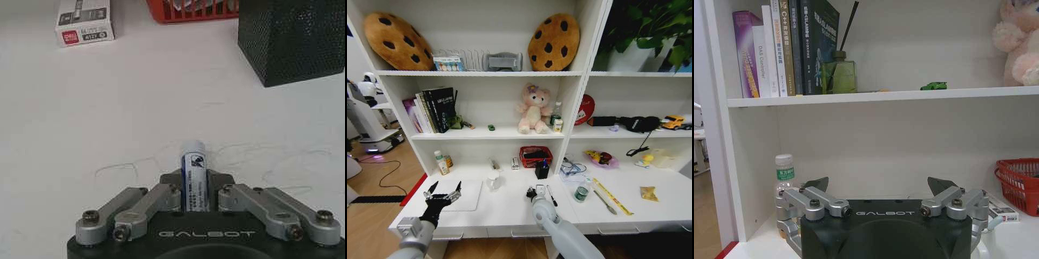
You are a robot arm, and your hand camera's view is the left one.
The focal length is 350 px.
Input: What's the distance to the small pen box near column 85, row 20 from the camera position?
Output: Looks like 14 in.
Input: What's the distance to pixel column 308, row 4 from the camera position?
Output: Looks like 10 in.
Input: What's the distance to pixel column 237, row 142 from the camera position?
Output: Looks like 10 in.
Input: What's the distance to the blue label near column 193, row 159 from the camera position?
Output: Looks like 8 in.
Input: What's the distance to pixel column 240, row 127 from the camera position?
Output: Looks like 10 in.
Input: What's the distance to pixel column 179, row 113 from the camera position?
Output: Looks like 11 in.
